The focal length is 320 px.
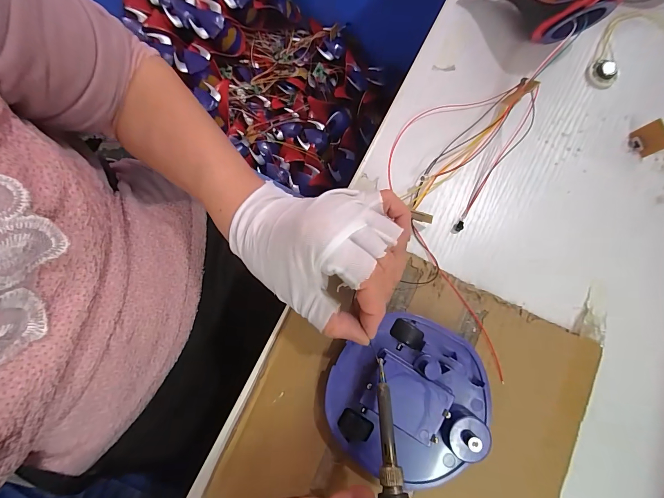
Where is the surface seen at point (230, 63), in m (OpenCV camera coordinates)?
(-0.191, -0.348, 0.607)

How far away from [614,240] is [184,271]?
38.0 centimetres

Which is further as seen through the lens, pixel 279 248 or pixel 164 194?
pixel 164 194

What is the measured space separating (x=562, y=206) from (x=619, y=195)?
5.1 cm

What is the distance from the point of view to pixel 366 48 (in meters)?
0.625

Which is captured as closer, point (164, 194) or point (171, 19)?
point (164, 194)

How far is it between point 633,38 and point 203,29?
0.591m

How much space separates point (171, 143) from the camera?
0.251 meters

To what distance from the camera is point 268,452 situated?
229mm

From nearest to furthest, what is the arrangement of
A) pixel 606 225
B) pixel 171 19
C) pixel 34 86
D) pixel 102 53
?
pixel 34 86
pixel 102 53
pixel 606 225
pixel 171 19

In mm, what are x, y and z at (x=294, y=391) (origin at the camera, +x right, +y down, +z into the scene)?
(-28, 105, 237)

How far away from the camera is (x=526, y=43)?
0.299 m

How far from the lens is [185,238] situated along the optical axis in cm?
31.5

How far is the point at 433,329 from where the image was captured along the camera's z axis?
230 mm

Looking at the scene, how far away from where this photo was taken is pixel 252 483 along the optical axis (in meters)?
0.226

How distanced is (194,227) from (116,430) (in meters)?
0.201

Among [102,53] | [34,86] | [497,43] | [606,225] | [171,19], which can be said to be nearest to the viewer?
[34,86]

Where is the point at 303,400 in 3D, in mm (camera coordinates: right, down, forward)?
(-21, 111, 235)

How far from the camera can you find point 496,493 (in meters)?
0.237

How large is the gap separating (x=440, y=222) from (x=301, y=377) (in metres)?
0.164

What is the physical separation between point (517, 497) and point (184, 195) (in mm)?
383

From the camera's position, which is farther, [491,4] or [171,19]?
[171,19]

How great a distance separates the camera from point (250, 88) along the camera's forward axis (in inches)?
23.61
